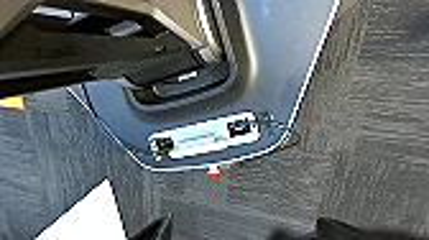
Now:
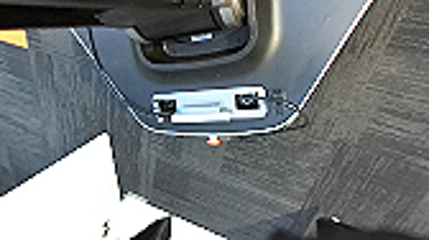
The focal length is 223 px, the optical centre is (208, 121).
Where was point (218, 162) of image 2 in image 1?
[223, 192]
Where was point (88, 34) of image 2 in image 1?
[82, 89]
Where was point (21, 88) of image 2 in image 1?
[18, 148]
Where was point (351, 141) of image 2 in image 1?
[348, 151]
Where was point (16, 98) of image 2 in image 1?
[13, 158]
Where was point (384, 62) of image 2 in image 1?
[359, 72]
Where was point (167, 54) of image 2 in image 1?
[157, 95]
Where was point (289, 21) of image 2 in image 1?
[263, 51]
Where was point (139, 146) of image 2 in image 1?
[141, 189]
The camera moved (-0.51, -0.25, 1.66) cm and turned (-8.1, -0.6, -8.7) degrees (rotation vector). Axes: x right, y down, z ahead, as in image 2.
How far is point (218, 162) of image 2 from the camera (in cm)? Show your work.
Match in image 1: (223, 192)
Lens distortion: small
With the camera's turn undone = (223, 192) rotated by (8.1, 0.6, 8.7) degrees = (217, 160)
Disparity in y = 160 - 162 = -2 px, too small to triangulate
Estimated depth ~ 82.0 cm
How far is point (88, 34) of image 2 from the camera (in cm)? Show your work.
Match in image 1: (82, 89)
Lens distortion: small
With the camera's turn undone = (82, 89) rotated by (8.1, 0.6, 8.7) degrees = (89, 37)
Disparity in y = 37 - 34 = 3 px, too small to triangulate
Estimated depth ~ 46.0 cm
